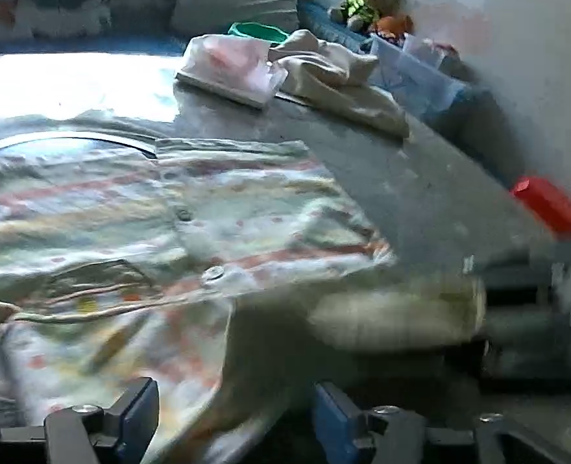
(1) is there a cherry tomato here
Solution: No.
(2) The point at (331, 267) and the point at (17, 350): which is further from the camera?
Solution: The point at (331, 267).
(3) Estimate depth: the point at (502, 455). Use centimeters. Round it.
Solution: 7 cm.
